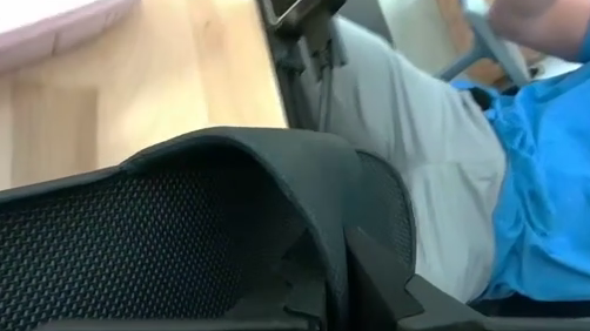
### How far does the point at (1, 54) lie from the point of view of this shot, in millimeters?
About 138mm

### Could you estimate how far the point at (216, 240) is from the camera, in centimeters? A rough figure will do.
About 12cm

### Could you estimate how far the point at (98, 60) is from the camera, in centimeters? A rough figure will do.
About 18cm

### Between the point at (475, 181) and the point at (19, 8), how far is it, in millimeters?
About 642mm

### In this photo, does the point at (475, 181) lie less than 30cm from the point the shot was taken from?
No

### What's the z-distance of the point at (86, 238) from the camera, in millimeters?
About 102mm

